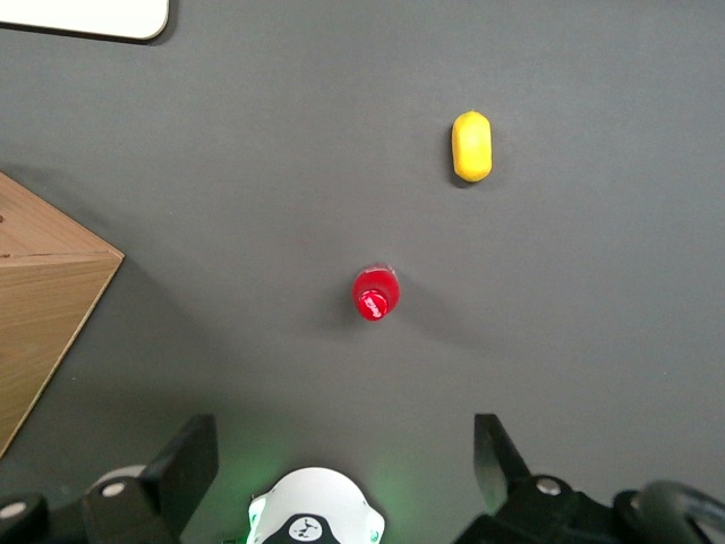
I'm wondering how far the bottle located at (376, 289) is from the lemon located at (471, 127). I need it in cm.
24.3 centimetres.
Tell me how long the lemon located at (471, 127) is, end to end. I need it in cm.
8.3 centimetres.
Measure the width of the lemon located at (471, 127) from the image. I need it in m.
0.045 metres.
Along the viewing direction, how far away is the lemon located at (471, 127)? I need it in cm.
51.2 centimetres.
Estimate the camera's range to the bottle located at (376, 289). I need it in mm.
404 millimetres.
